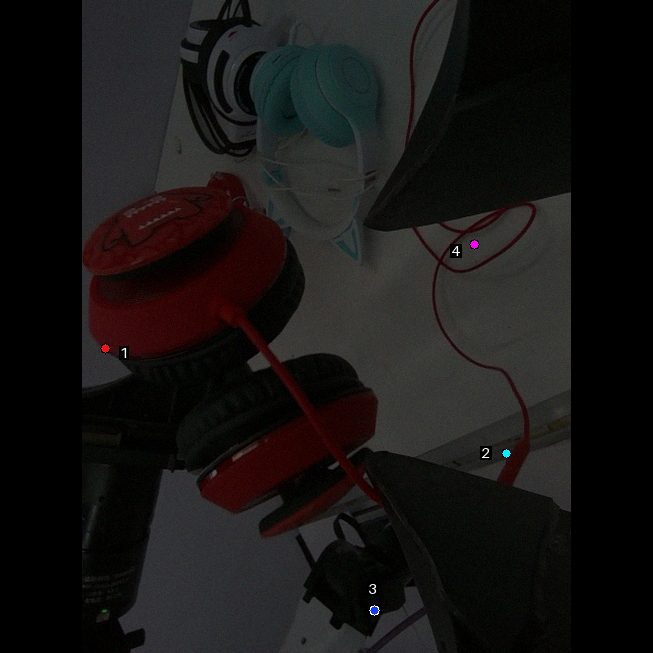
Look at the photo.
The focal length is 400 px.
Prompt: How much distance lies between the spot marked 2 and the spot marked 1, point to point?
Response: Approximately 37.4 cm

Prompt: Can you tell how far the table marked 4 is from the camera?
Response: Approximately 36.0 cm

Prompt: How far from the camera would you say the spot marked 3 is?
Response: Approximately 41.9 cm

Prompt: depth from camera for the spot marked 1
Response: Approximately 14.6 cm

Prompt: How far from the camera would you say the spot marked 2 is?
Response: Approximately 39.3 cm

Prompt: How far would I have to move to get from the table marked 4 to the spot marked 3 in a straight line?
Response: Approximately 38.9 cm

